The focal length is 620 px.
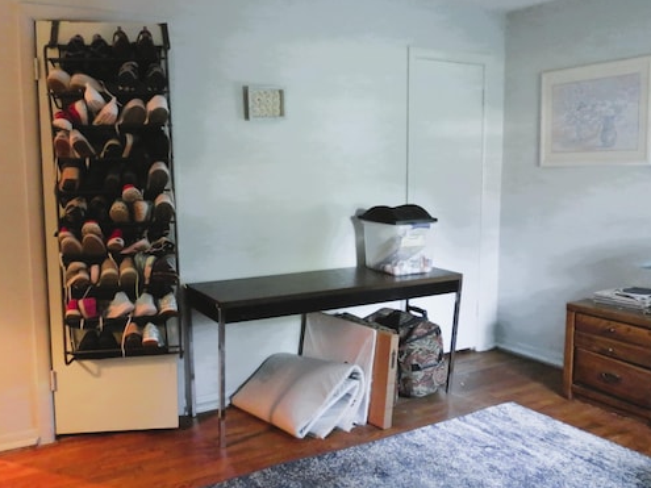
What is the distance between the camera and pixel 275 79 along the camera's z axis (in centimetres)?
334

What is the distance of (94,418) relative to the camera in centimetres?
294

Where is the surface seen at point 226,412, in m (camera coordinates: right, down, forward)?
(-0.52, 0.89, 3.29)

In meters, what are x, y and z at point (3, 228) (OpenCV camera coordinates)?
(-1.45, -0.07, 2.73)

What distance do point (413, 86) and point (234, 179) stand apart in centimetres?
135

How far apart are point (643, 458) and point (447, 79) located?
2.42 meters

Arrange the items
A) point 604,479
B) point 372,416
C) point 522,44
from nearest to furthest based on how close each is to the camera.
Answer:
point 604,479
point 372,416
point 522,44

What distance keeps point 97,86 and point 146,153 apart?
356 mm

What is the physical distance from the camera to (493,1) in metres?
3.94

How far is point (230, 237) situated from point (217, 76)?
0.83 metres

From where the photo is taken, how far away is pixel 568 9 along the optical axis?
386 cm

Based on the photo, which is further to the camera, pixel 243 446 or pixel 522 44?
pixel 522 44

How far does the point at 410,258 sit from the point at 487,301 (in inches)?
46.3

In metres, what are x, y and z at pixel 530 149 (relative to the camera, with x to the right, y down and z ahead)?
(1.36, -0.63, 4.17)

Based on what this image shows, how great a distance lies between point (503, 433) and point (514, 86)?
2351mm

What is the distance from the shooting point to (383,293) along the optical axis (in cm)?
323

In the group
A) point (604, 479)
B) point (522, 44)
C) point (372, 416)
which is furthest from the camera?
point (522, 44)

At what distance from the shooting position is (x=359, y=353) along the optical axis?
10.8 feet

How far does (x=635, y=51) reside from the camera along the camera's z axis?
354cm

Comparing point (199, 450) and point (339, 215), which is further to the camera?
point (339, 215)

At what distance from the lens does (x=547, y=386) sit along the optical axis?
3.72 metres

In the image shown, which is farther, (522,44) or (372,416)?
(522,44)

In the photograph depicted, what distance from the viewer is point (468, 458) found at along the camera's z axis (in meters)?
2.78
